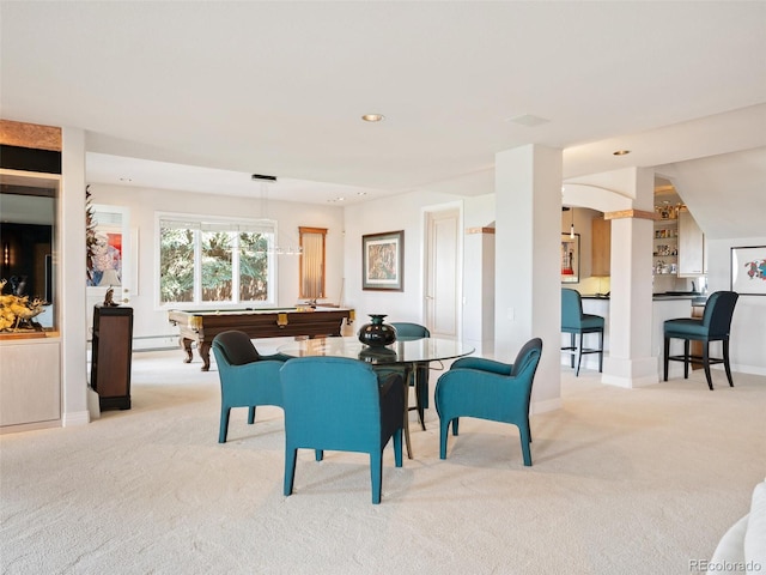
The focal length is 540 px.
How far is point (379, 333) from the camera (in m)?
4.04
